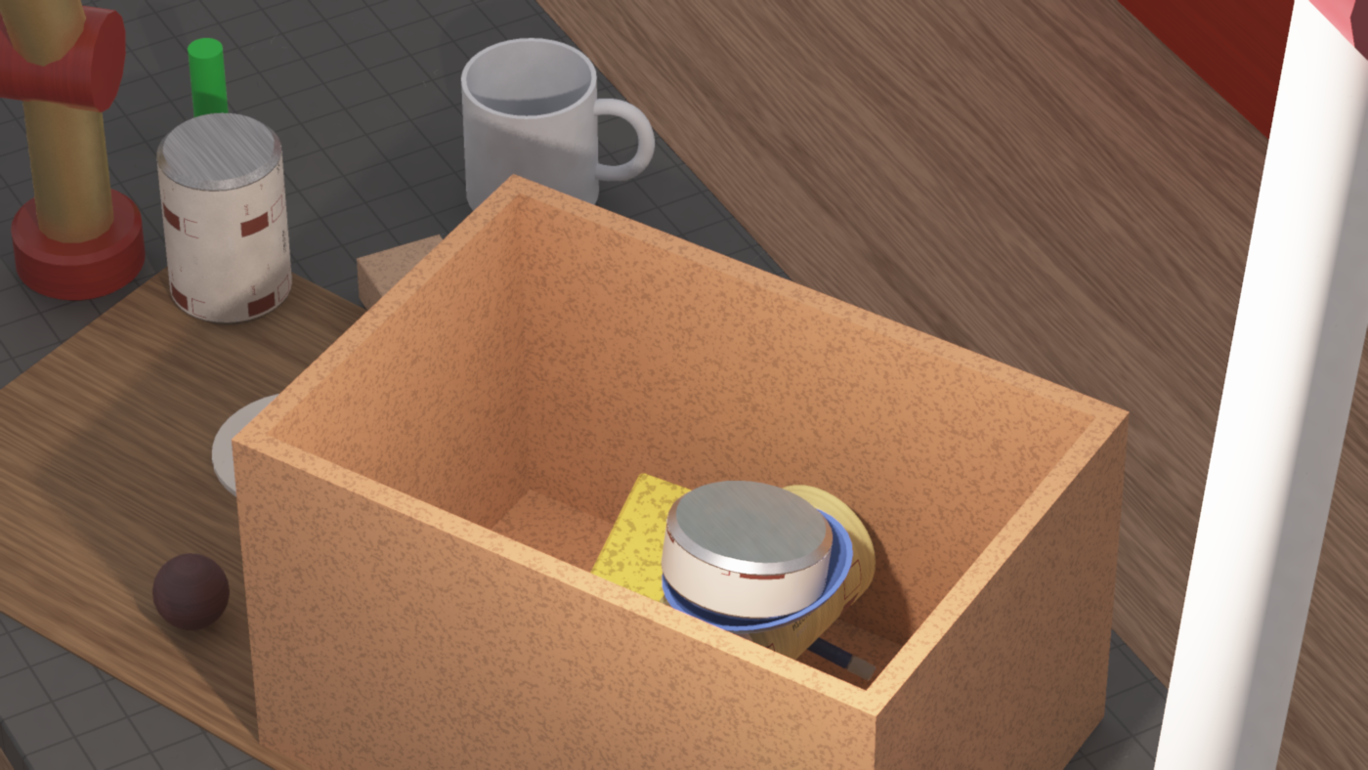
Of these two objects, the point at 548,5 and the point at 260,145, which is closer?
the point at 260,145

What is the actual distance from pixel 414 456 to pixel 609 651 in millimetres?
268

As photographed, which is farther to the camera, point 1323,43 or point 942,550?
point 942,550

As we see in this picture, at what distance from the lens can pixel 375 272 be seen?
2.648 m

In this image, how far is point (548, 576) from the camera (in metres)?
2.170

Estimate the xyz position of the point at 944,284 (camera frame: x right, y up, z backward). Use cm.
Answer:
(22.3, 8.6, -377.0)

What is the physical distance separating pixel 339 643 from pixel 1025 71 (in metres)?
1.822

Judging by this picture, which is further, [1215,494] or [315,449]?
[315,449]

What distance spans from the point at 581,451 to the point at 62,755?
342 millimetres

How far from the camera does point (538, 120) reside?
105.34 inches

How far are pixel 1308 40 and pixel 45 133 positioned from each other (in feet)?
3.499

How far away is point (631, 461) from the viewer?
8.135 ft

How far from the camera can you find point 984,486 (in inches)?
91.87

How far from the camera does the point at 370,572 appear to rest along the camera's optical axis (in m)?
2.247

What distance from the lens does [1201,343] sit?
3709mm

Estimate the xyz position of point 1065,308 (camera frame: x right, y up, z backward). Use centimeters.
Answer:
(32.5, 6.5, -374.5)

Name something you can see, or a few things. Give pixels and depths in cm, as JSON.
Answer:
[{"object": "ball", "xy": [191, 591], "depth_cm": 243.0}]

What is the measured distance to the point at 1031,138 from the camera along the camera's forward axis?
3.926 meters
